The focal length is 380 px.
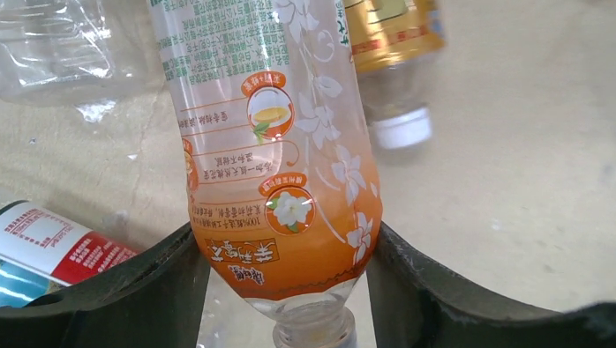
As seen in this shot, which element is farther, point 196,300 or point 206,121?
point 196,300

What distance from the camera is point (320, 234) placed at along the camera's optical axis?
0.339 feet

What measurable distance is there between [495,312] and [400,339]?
0.040 m

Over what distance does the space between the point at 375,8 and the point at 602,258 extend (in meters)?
0.259

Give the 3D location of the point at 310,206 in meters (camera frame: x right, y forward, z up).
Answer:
(0.001, 0.102, -0.009)

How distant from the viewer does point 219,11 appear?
9.5 centimetres

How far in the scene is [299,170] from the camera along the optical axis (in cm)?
10.1

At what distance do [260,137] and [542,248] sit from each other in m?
0.258

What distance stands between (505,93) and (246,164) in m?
0.217

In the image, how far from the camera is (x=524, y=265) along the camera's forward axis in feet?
0.894

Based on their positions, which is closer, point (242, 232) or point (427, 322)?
point (427, 322)

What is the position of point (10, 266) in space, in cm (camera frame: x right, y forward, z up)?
(-13.2, 16.8, -4.1)

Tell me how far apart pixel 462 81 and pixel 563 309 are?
0.619 feet

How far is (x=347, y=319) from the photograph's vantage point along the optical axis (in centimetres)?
13.4

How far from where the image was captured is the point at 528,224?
26.8 cm

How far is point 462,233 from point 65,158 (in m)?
0.255

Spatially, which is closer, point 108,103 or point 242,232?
point 242,232

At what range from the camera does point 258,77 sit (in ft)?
0.318

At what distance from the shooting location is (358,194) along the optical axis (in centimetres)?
11.1

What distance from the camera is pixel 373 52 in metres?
0.173

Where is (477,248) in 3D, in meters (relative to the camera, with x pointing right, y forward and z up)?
(0.118, 0.265, -0.052)

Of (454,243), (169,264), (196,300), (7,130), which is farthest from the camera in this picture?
(454,243)

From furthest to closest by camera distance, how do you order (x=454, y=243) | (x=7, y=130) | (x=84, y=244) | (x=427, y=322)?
(x=454, y=243) > (x=7, y=130) > (x=84, y=244) > (x=427, y=322)
